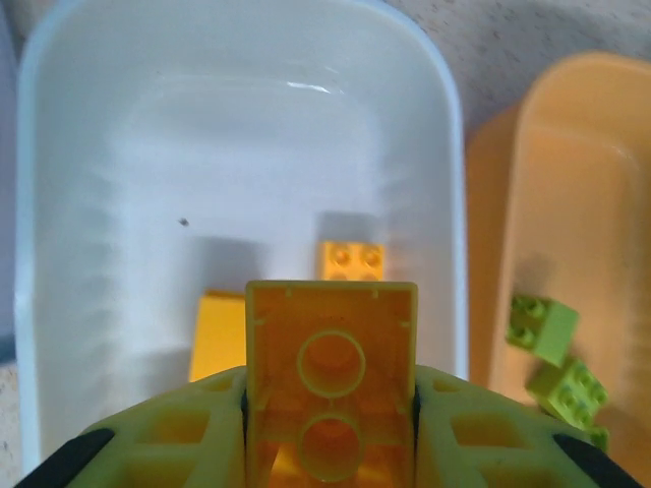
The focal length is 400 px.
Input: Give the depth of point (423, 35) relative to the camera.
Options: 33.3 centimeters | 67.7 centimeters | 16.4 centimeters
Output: 16.4 centimeters
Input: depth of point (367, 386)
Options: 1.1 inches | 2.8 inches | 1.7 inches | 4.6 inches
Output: 2.8 inches
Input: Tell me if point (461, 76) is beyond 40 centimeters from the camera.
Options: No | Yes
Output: No
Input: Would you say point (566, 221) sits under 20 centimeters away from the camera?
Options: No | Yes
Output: No
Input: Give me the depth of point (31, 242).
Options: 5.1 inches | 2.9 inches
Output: 5.1 inches
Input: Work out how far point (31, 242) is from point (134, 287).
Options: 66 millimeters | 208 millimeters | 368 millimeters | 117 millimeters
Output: 66 millimeters
